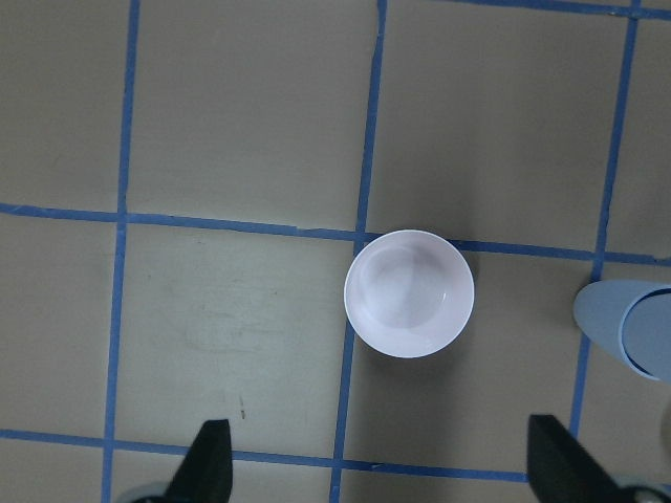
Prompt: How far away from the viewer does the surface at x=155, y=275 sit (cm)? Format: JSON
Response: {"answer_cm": 49.4}

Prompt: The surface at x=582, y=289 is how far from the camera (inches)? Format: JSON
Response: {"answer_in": 19.0}

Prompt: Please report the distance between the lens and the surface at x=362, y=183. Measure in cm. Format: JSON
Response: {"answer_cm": 48.3}

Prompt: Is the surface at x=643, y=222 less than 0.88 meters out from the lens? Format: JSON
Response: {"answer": true}

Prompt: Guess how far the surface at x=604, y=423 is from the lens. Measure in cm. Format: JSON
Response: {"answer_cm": 50.1}

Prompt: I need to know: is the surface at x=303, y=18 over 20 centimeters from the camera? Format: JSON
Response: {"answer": true}

